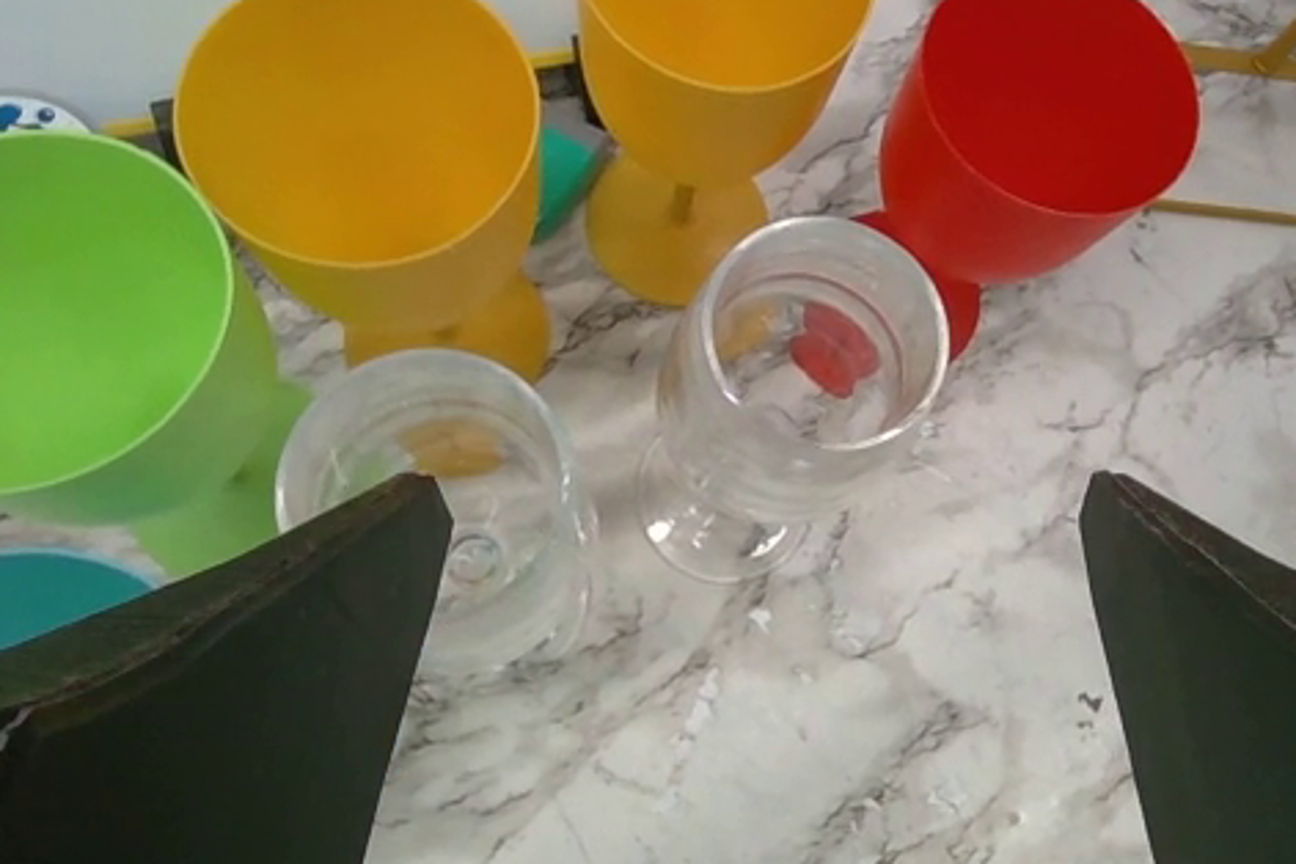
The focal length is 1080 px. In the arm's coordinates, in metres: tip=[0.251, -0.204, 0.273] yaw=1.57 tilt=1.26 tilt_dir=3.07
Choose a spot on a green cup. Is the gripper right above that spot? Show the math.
Green cup: pixel (103, 389)
Spot straight below the gripper: (646, 676)
Gap right in the image: about -0.163 m
Gap up in the image: about 0.069 m
Image right, in the arm's axes = (cos(yaw), sin(yaw)) = (cos(1.57), sin(1.57)) = (0.001, 1.000)
Image up, in the arm's axes = (-sin(yaw), cos(yaw)) = (-1.000, 0.001)
Move = gap right * image right + gap up * image up = -0.163 * (0.001, 1.000) + 0.069 * (-1.000, 0.001) = (-0.069, -0.163) m
Target = tip + move = (0.251, -0.204) + (-0.069, -0.163) = (0.182, -0.367) m
Distance to move = sqrt((-0.069)^2 + (-0.163)^2) = 0.177 m
Lined up (within 0.02 m)? 0.177 >= 0.02, so no
